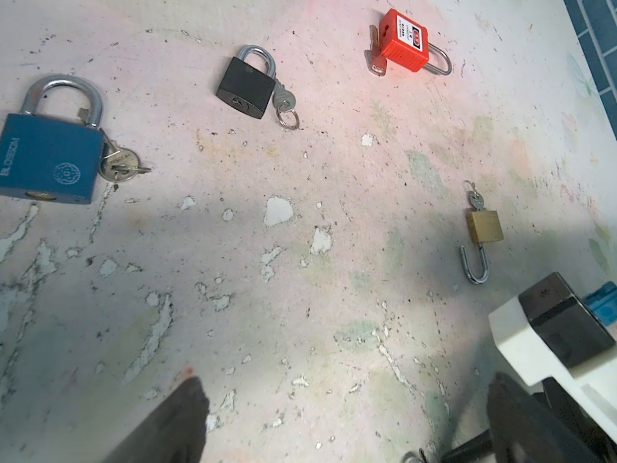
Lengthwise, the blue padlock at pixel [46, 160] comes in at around 6.5 centimetres.
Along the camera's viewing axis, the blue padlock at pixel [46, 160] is 15.5 centimetres out.
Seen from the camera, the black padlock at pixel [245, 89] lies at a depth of 22.1 centimetres.
